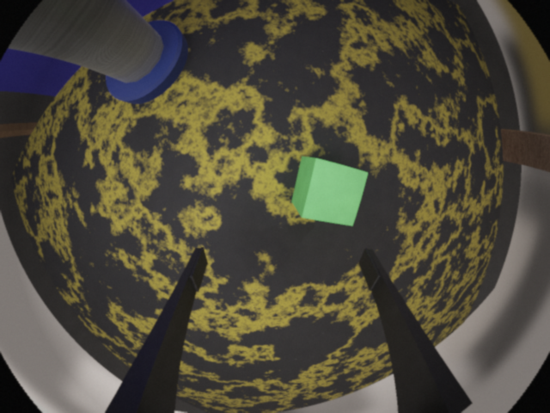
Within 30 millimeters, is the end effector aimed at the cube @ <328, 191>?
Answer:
no
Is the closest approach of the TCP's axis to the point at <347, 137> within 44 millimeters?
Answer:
no
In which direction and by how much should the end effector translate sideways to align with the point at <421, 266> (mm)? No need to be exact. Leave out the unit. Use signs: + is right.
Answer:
220
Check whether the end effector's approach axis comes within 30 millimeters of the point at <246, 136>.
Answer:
no
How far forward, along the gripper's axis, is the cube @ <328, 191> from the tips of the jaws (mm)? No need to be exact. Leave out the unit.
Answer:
36
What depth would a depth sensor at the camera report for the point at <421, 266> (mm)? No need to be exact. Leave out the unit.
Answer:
229
